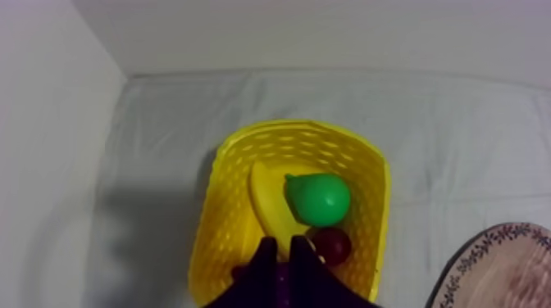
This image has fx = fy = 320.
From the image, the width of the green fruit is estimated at 7.7 centimetres.
